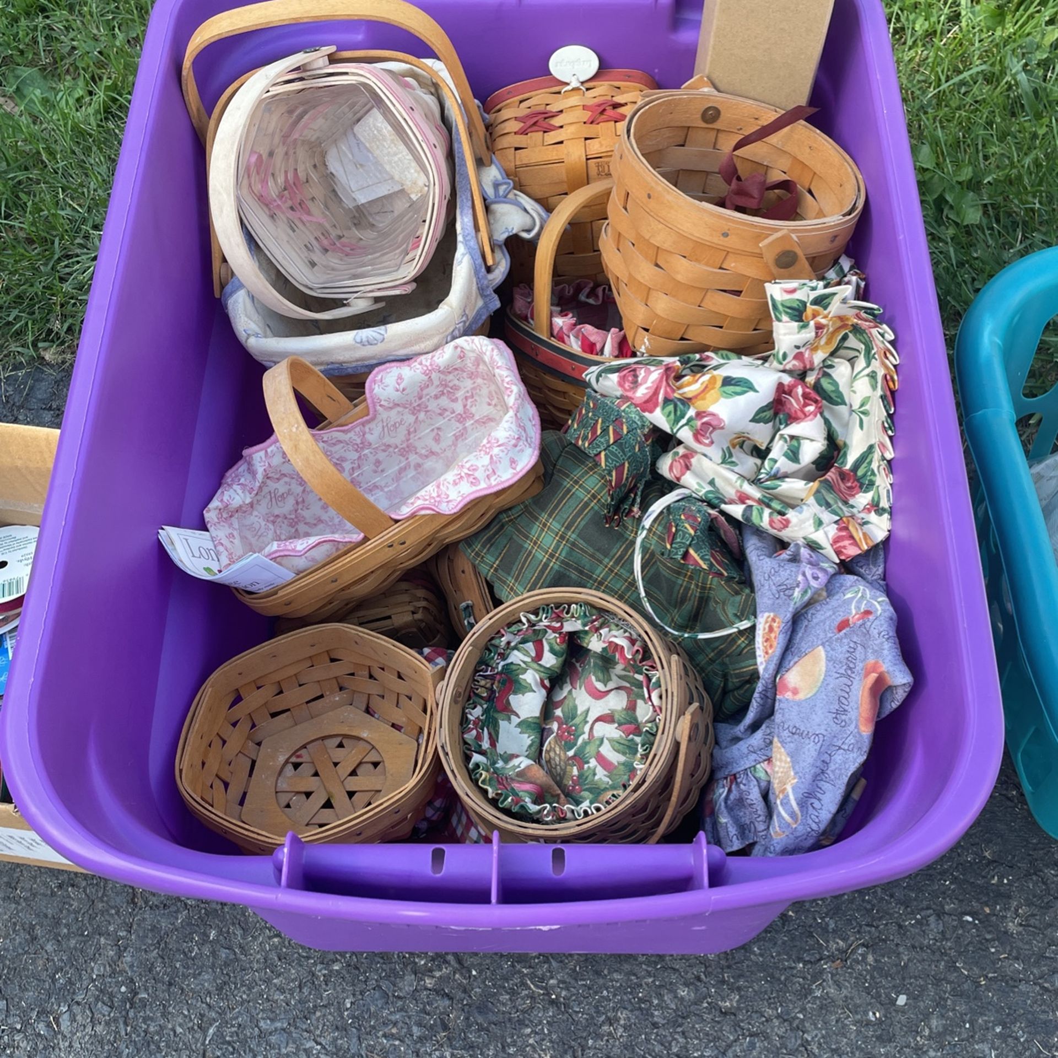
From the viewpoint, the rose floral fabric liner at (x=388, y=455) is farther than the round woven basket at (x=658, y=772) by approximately 18.6 cm.
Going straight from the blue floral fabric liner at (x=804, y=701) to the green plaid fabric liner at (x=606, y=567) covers 15.9 cm.
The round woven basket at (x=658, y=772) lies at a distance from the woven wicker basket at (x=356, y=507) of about 22.2 cm.
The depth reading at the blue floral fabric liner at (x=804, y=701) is 81.7 cm.
